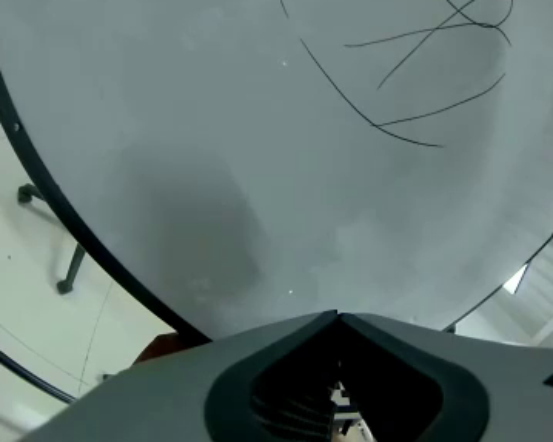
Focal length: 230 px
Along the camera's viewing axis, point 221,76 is 5.8 inches out.
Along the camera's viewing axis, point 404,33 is 5.4 inches out.
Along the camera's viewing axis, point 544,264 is 50.9 inches out.
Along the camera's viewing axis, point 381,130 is 7.3 inches out.
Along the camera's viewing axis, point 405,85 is 6.5 inches out.
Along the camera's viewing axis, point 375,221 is 9.5 inches out.
